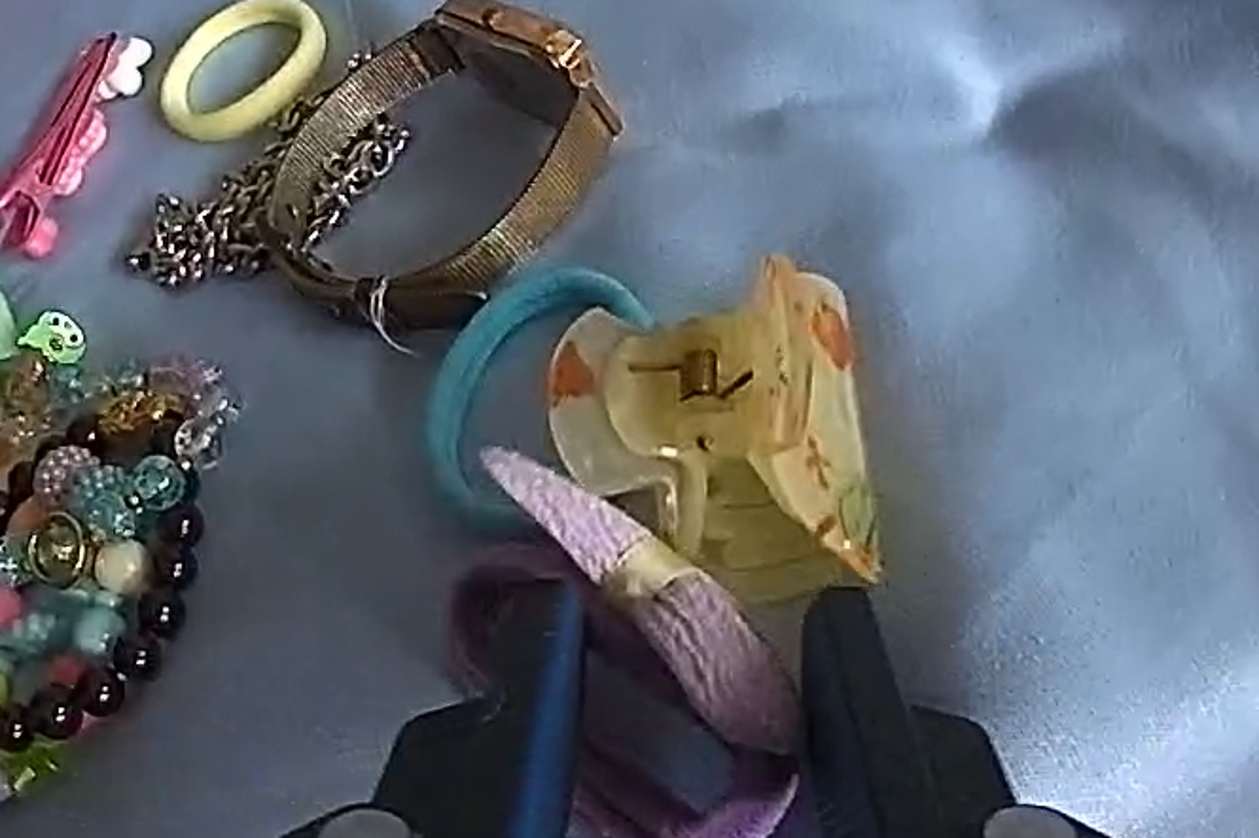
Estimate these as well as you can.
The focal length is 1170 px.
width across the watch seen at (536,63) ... 6.1 centimetres
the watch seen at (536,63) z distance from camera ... 18.5 centimetres
